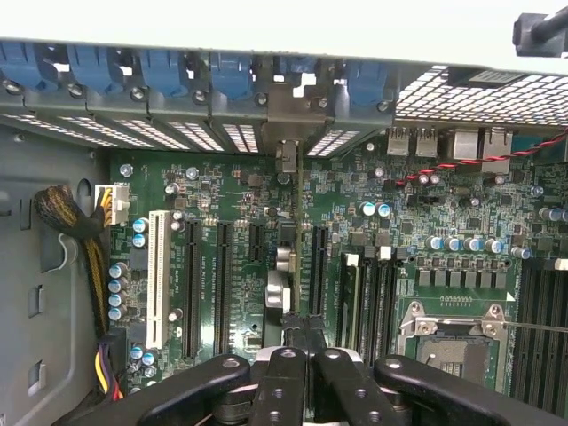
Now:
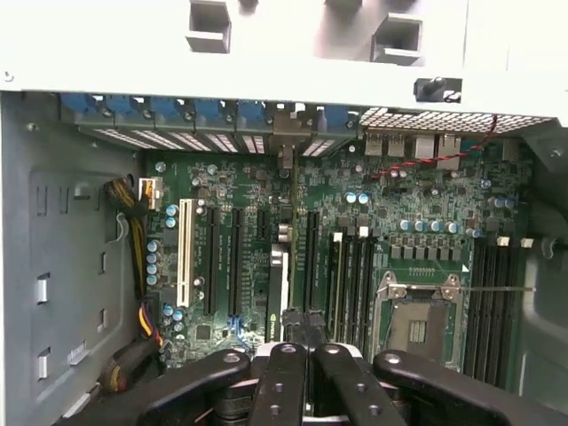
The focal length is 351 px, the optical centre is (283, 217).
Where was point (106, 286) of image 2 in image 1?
[44, 330]
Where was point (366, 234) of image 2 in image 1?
[388, 256]
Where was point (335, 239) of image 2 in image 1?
[350, 262]
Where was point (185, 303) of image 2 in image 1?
[158, 344]
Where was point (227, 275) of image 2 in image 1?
[212, 306]
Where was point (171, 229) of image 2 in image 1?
[140, 249]
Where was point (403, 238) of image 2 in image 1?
[433, 259]
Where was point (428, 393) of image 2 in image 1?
on the gripper
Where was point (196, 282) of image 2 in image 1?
[171, 317]
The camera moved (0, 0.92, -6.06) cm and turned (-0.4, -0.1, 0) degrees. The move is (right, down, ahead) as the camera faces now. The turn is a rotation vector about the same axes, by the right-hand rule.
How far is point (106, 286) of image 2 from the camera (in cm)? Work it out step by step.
Same point in image 1: (44, 330)
Lens distortion: small
Corrected for the turn = (44, 330) rotated by (0.4, 0.1, 0) degrees = (45, 327)
Shift in x = 45 − 106 = -61 px
Pixels from centre = 45 − 283 = -238 px
Depth = (focal length × move right − pixels from centre × move ahead) / shift = (351 × 0 − (-238) × (-6.06)) / (-61) = (0 − 1442.28) / (-61) = -1442.28 / (-61) = 23.6 cm
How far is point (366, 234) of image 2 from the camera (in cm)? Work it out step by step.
Same point in image 1: (388, 256)
Lens distortion: small
Corrected for the turn = (388, 256) rotated by (0.4, 0.1, 0) degrees = (389, 254)
Shift in x = 389 − 366 = 23 px
Pixels from centre = 389 − 283 = 106 px
Depth = (focal length × move right − pixels from centre × move ahead) / shift = (351 × 0 − 106 × (-6.06)) / 23 = (0 − (-642.36)) / 23 = 642.36 / 23 = 27.9 cm
